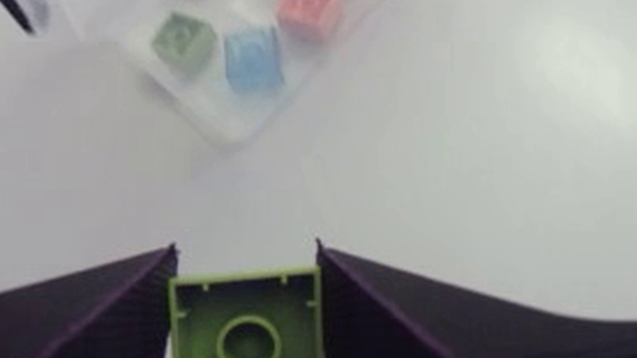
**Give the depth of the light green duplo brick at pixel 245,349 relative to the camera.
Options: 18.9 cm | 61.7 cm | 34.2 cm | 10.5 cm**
10.5 cm

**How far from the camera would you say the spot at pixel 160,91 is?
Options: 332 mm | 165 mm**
332 mm

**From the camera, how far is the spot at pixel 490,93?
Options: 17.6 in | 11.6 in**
11.6 in

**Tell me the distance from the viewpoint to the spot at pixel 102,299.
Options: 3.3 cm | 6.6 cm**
6.6 cm

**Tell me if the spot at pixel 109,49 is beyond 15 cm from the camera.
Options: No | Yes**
Yes

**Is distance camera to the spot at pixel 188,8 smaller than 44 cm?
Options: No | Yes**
Yes

